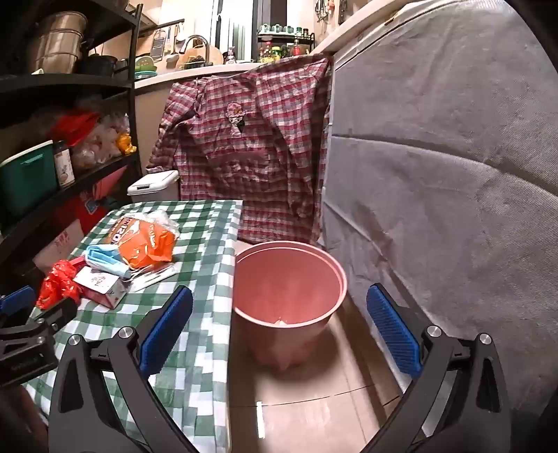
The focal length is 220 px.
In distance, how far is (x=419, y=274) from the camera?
0.238 metres

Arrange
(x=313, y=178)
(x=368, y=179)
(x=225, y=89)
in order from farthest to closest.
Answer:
1. (x=225, y=89)
2. (x=313, y=178)
3. (x=368, y=179)

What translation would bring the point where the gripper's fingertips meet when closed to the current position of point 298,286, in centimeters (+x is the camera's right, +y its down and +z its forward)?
(4.9, 11.7, 42.2)

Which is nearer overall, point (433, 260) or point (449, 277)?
point (449, 277)

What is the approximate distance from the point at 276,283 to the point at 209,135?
0.679 m

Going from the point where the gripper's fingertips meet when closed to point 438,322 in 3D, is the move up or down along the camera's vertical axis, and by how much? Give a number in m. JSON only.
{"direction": "down", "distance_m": 0.077}

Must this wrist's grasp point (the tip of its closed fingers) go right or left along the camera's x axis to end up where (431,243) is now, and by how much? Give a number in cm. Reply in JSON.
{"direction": "right", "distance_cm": 18.7}

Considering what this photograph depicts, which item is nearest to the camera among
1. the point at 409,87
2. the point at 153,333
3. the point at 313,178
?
the point at 153,333

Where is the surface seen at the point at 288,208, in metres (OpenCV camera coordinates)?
(0.039, -0.079, 0.850)

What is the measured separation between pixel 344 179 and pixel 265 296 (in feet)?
1.203

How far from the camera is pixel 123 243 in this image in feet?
1.188

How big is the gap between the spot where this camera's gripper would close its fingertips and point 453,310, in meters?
0.206

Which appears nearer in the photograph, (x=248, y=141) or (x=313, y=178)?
(x=313, y=178)

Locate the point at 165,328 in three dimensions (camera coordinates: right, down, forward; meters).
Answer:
(-0.047, 0.042, 0.074)

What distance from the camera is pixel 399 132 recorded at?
0.852 ft

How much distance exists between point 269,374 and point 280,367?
0.130 ft

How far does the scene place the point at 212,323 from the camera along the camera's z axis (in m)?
0.271

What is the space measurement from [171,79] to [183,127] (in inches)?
10.53

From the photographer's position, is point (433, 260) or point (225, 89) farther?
point (225, 89)

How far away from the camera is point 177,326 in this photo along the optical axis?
8.5cm

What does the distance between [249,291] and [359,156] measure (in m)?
0.411

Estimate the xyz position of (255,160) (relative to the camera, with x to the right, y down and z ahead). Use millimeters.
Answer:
(-93, -263, 803)

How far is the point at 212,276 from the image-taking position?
1.168 ft

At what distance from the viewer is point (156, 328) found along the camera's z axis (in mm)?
68

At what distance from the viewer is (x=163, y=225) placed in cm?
46.7

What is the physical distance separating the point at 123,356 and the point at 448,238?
0.928 feet

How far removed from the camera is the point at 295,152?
619 mm
